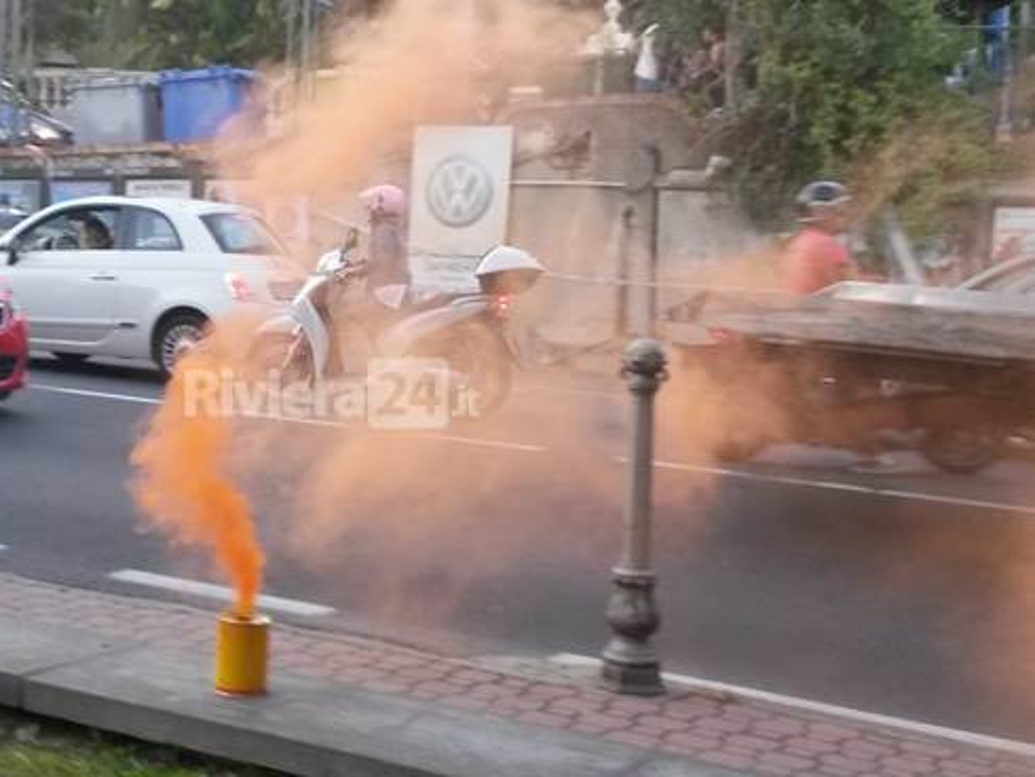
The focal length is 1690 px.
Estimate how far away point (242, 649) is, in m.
5.10
